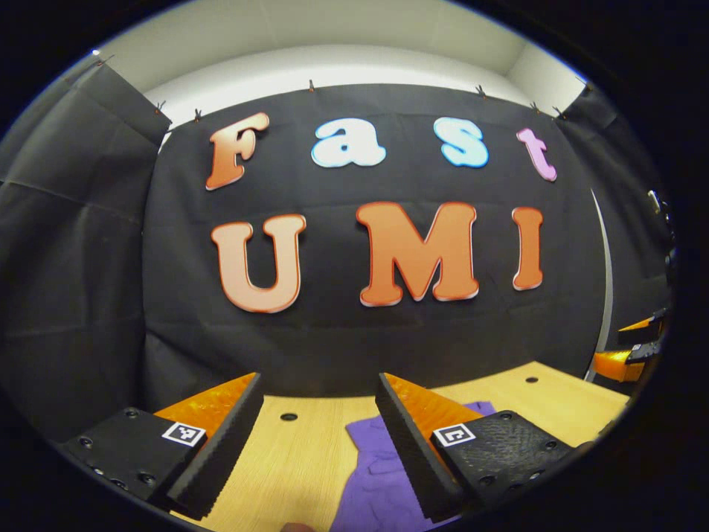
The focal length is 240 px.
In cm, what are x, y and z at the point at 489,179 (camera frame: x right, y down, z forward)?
(46.9, -32.8, 66.7)

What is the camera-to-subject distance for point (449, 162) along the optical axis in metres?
0.662

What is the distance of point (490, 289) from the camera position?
67.4 centimetres

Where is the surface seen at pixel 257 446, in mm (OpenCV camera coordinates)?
(-230, 541, 412)

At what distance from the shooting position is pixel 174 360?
2.096ft

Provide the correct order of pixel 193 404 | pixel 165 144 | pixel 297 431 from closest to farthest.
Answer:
pixel 193 404, pixel 297 431, pixel 165 144

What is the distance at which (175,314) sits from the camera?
64.6cm

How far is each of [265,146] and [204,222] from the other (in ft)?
1.157

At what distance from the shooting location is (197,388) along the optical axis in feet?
2.127

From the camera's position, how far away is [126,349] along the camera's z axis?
19.89 inches

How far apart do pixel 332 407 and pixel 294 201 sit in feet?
2.496

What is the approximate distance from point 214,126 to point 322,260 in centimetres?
74.4

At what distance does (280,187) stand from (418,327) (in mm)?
636

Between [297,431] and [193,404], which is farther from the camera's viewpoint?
[297,431]

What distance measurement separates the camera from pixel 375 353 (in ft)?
2.253

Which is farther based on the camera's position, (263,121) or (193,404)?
(263,121)

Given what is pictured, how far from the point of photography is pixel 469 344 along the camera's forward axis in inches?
26.85

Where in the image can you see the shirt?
[376,475]
